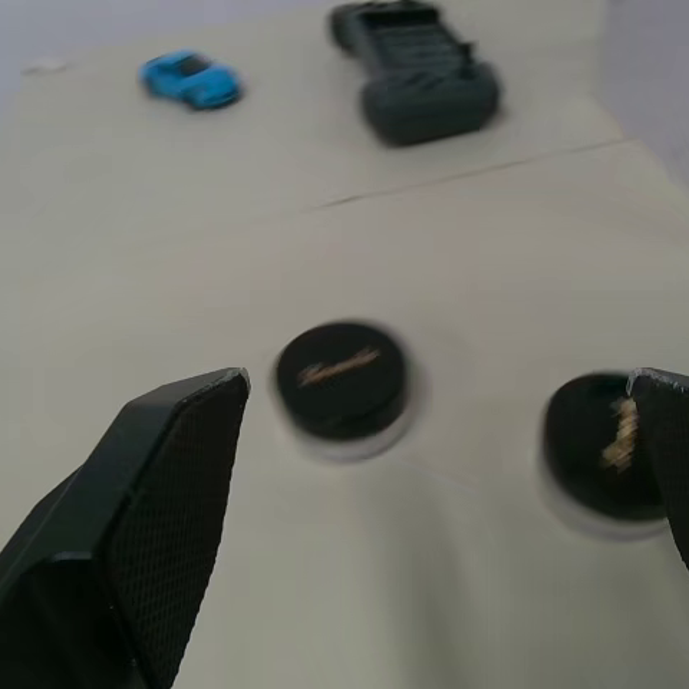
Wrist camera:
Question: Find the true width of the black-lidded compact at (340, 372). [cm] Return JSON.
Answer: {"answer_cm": 5.0}

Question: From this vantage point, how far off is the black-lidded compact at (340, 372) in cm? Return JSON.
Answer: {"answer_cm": 21.7}

